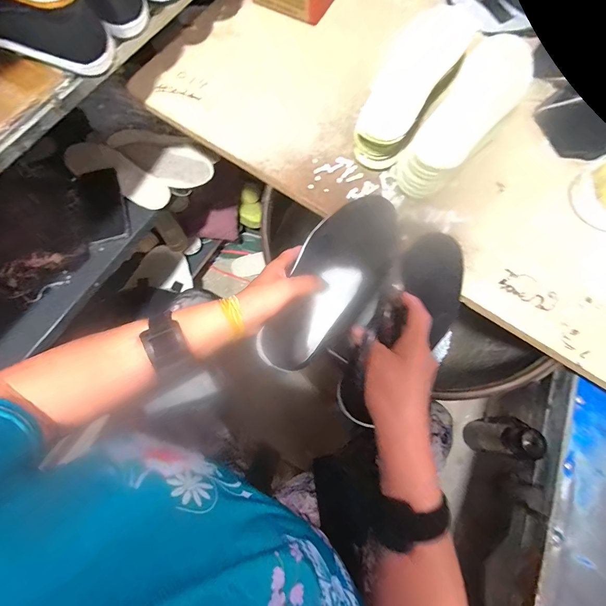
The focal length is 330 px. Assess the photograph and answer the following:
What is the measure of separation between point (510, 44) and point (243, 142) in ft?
1.574

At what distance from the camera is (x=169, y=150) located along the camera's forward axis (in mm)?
734

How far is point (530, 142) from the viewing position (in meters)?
0.498

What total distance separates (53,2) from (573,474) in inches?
32.01

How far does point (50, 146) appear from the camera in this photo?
748 millimetres

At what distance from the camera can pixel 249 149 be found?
0.714 meters

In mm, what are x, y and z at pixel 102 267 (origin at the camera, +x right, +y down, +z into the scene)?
(-411, -73, 674)

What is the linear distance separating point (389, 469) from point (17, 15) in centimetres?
61.1

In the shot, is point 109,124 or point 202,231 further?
point 202,231

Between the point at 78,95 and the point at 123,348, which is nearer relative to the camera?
the point at 123,348

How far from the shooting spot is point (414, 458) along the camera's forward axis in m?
0.255

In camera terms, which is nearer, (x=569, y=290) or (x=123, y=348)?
(x=123, y=348)

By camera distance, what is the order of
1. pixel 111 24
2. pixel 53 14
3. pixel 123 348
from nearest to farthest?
pixel 123 348 → pixel 53 14 → pixel 111 24

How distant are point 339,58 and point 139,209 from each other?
50.4 cm

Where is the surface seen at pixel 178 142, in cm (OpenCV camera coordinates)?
(-27.6, -35.7, 73.4)

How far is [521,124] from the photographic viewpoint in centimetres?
50.5

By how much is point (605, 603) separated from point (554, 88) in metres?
0.711

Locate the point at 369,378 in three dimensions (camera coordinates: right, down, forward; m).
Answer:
(0.057, 0.064, 0.282)

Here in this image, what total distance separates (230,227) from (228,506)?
88.9 cm

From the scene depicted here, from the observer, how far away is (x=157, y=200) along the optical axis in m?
0.715

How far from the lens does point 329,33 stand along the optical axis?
0.599 metres

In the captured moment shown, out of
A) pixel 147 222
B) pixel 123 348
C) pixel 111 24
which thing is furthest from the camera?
pixel 147 222

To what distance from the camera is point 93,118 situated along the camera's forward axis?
2.443ft
